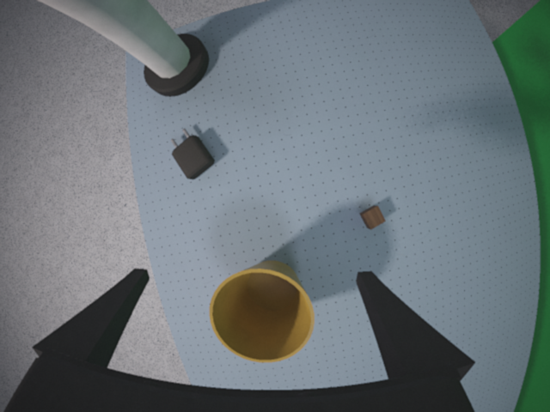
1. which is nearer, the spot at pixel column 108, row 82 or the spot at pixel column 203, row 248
The spot at pixel column 203, row 248 sits closer.
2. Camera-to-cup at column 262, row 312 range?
28.8 cm from the camera.
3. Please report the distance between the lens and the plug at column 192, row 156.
28.3 cm, roughly.
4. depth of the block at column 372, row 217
About 26.9 cm.
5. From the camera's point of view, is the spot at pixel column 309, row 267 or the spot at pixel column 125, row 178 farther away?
Looks like the spot at pixel column 125, row 178.
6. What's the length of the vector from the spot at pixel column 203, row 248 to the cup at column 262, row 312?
10.3 cm or so.
